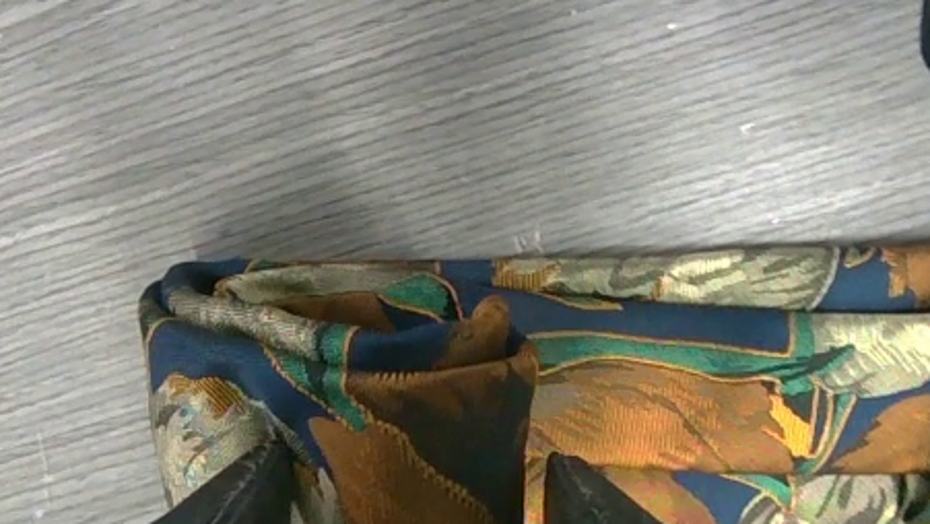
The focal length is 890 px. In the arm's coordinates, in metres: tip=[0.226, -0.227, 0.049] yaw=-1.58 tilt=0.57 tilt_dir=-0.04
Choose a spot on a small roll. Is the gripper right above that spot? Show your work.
Small roll: pixel (380, 401)
Going straight down, the gripper lands at: (414, 469)
Offset right in the picture: about -0.004 m
Offset up in the picture: about 0.022 m
Picture right, in the arm's axes = (cos(yaw), sin(yaw)) = (cos(-1.58), sin(-1.58)) = (-0.009, -1.000)
Picture up, in the arm's axes = (-sin(yaw), cos(yaw)) = (1.000, -0.009)
Move = offset right * picture right + offset up * picture up = -0.004 * (-0.009, -1.000) + 0.022 * (1.000, -0.009) = (0.022, 0.004) m
New position = tip + move = (0.226, -0.227) + (0.022, 0.004) = (0.248, -0.223) m
Distance to move = sqrt(0.022^2 + 0.004^2) = 0.022 m
Lined up (within 0.02 m)? 0.022 >= 0.02, so no
